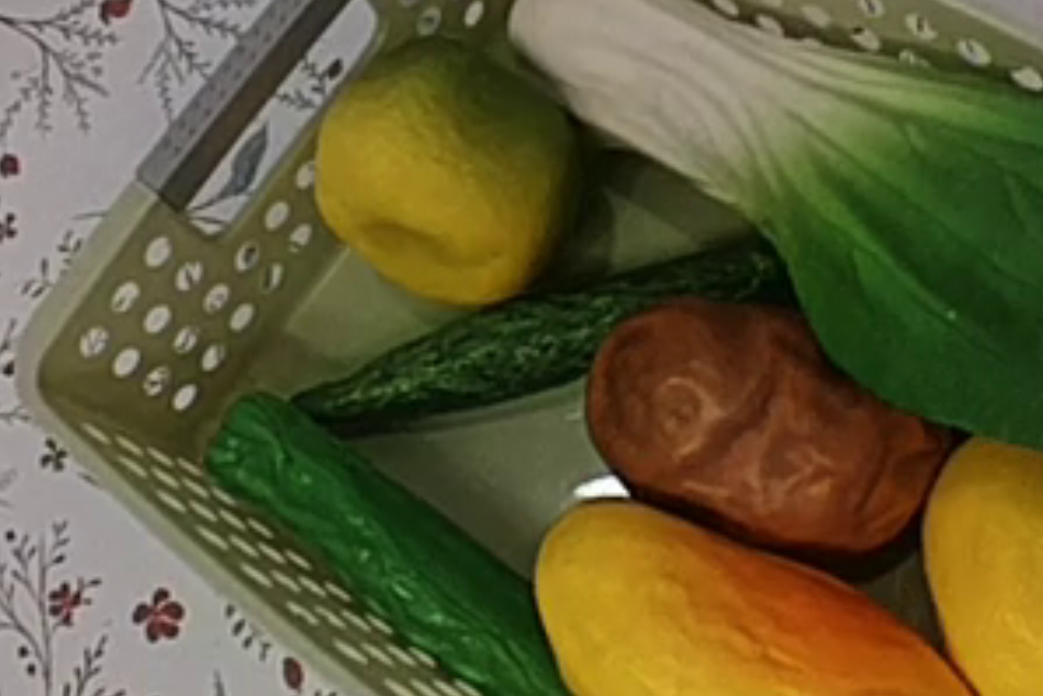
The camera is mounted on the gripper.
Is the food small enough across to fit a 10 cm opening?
yes
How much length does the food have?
That's around 8.6 cm.
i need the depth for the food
26.5 cm or so.
